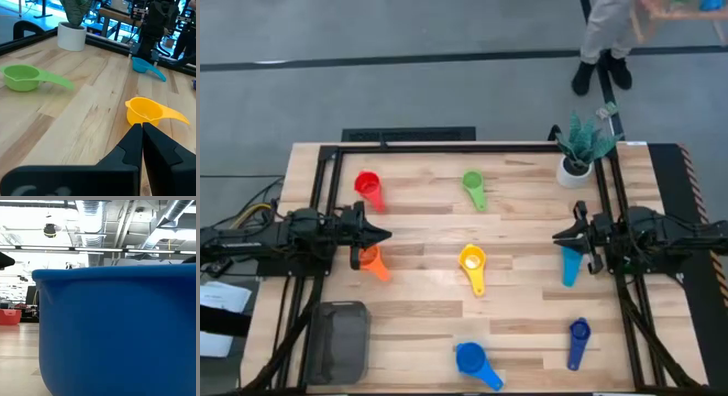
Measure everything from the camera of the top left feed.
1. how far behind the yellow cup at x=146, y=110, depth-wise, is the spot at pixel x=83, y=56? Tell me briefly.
The spot at pixel x=83, y=56 is farther by 27 centimeters.
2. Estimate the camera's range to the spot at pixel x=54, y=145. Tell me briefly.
It's roughly 27 centimeters from the lens.
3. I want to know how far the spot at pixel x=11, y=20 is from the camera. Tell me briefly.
328 centimeters, roughly.
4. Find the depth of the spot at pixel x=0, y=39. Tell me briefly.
Roughly 243 centimeters.
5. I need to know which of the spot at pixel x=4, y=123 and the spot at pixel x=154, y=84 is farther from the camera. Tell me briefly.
The spot at pixel x=154, y=84 is farther.
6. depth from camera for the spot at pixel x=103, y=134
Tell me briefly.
Roughly 31 centimeters.
